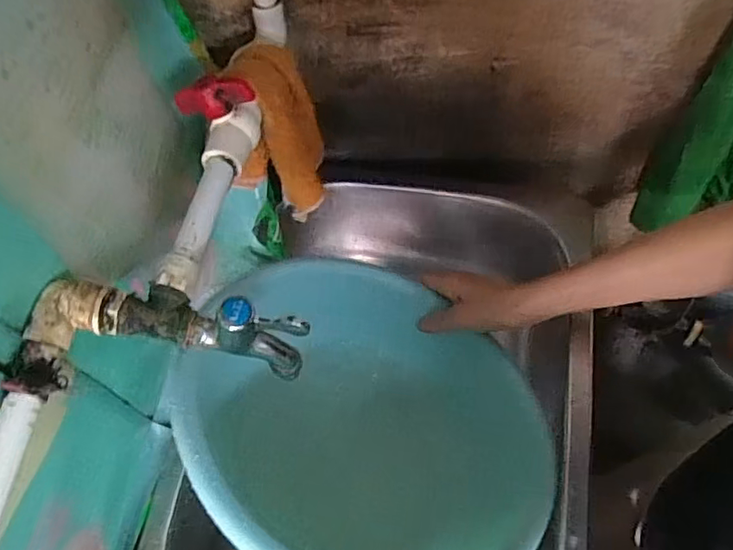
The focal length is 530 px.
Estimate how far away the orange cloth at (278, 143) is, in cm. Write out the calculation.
Edge pixels: (272, 42), (296, 217)
Actual size ≈ 16.0 cm
Size in the image = √((296 − 272)² + (217 − 42)²) = 177 px
Depth = focal length × actual size / size in the image = 530 × 16.0 / 177 = 47.9 cm
